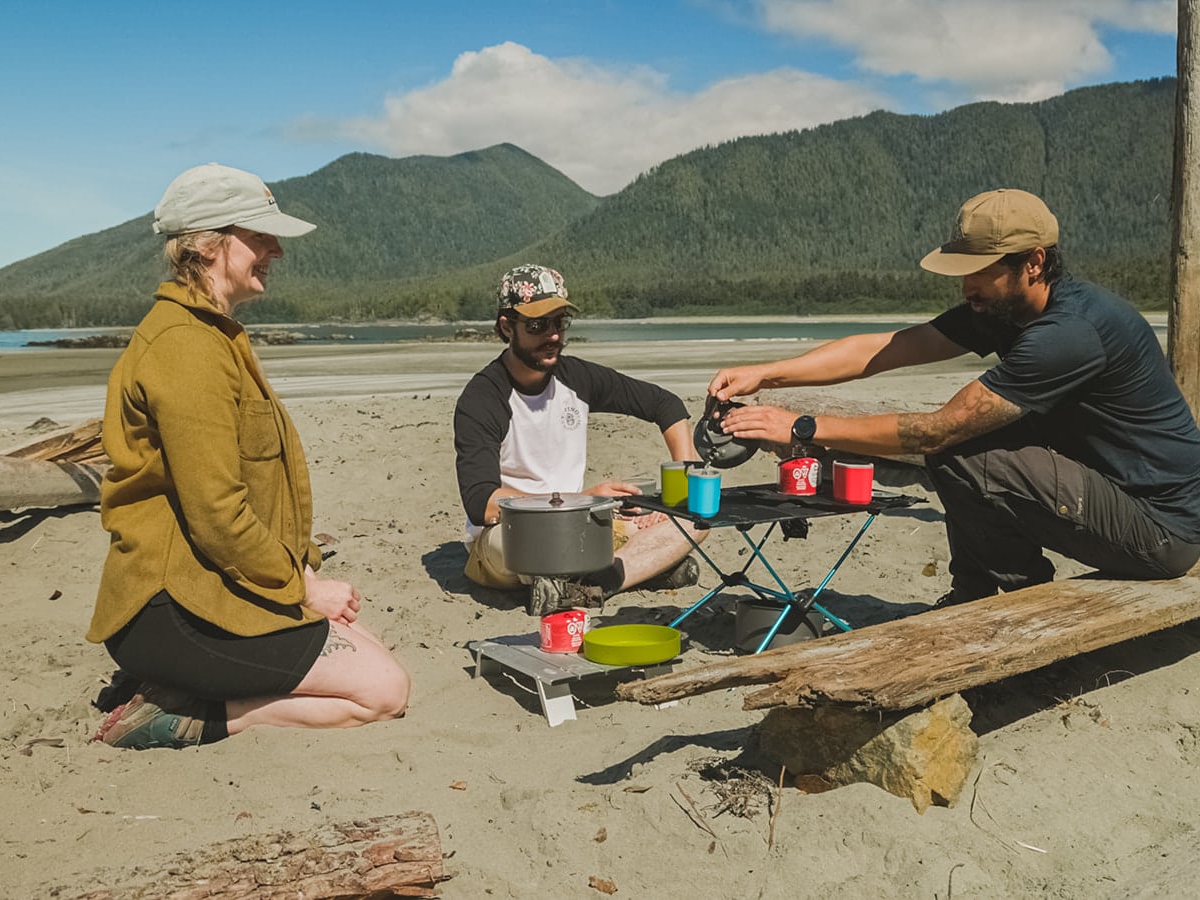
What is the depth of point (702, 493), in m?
4.133
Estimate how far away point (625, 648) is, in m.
4.246
